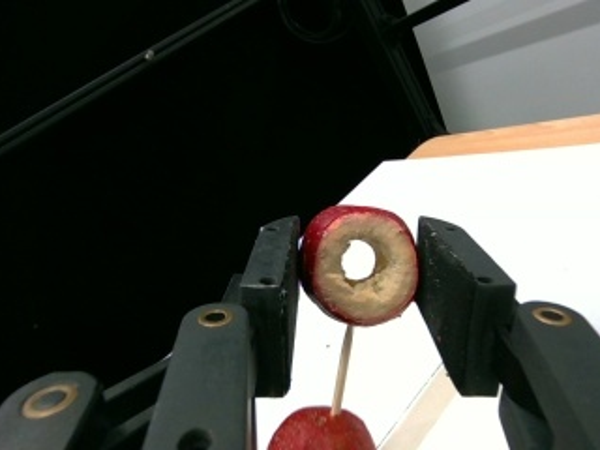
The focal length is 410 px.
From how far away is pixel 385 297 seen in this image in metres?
0.079

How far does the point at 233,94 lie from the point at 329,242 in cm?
128.2

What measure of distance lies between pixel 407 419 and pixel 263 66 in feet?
4.130

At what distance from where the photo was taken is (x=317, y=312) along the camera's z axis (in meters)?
0.396

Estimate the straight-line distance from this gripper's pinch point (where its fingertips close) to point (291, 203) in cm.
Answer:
130.2

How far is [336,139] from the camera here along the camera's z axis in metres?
1.463

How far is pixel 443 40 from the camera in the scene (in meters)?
1.531

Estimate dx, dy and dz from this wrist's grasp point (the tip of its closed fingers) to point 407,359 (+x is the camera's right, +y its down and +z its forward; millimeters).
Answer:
(60, 88, 170)

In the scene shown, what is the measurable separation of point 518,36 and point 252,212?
3.525 ft

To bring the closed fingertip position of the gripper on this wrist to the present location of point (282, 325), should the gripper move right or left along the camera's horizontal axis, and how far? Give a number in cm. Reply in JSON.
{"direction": "left", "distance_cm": 1.9}

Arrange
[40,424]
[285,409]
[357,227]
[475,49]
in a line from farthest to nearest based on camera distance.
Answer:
[475,49]
[285,409]
[357,227]
[40,424]

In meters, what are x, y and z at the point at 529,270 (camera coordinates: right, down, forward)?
(0.164, 0.033, 0.281)

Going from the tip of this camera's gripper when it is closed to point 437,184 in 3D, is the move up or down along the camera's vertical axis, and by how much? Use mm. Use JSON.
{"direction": "up", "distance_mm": 53}

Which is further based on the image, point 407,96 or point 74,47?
point 407,96

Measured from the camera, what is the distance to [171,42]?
116.7cm

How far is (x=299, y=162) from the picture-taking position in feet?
4.608

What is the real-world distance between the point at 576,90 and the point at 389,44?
2.117 ft

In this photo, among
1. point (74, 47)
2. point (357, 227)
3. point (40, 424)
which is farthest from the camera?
point (74, 47)

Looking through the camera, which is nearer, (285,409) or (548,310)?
(548,310)

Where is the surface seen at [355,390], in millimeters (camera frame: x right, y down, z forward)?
(40, 118, 287)

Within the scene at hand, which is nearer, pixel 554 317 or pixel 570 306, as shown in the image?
pixel 554 317

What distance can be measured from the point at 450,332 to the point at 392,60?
59.08 inches

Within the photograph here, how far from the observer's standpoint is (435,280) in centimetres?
8.6

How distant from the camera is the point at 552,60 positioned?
1.293 meters

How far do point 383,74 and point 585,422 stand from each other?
1553 mm

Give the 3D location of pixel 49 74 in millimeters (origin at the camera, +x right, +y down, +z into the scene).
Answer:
(-634, -384, 1067)

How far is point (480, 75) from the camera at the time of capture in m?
1.504
